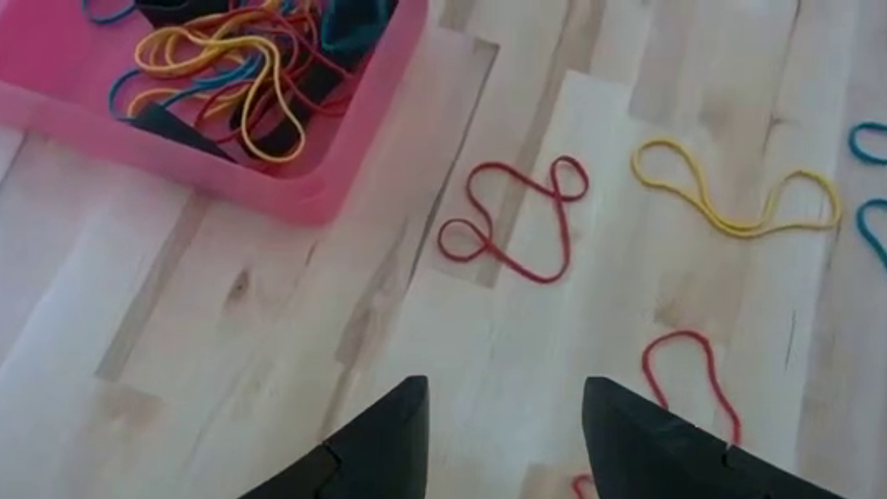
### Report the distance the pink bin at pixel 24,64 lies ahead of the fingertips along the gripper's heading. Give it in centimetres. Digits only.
24.6

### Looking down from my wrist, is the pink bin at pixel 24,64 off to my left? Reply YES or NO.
YES

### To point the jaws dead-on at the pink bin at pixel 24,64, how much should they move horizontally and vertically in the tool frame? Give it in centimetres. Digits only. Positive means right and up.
(-26.7, 8.2)

